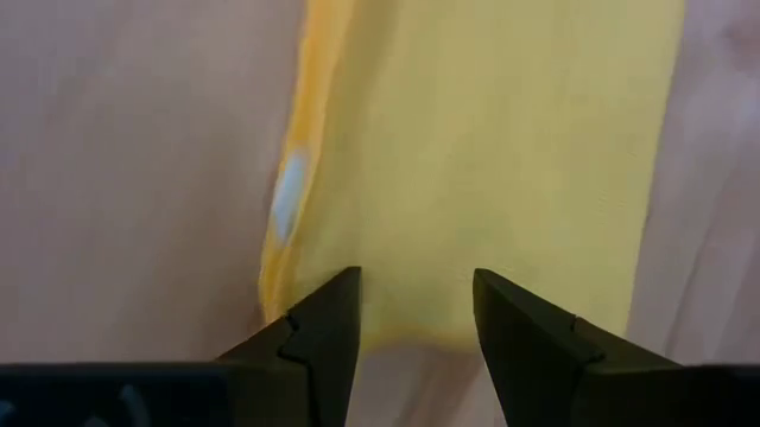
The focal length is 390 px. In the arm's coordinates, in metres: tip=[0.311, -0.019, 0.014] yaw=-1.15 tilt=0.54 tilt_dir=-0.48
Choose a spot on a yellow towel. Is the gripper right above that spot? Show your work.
Yellow towel: pixel (479, 108)
Spot straight below the gripper: (400, 277)
Error right in the picture ≈ 0.027 m
Error up in the picture ≈ 0.055 m
Picture right, in the arm's axes = (cos(yaw), sin(yaw)) = (cos(-1.15), sin(-1.15)) = (0.408, -0.913)
Picture up, in the arm's axes = (-sin(yaw), cos(yaw)) = (0.913, 0.408)
Move = error right × picture right + error up × picture up = 0.027 × (0.408, -0.913) + 0.055 × (0.913, 0.408) = (0.061, -0.002) m
New position = tip + move = (0.311, -0.019) + (0.061, -0.002) = (0.372, -0.021) m
Length of the move = √(0.061² + (-0.002)²) = 0.061 m
Lined up (within 0.02 m)? 0.061 ≥ 0.02, so no
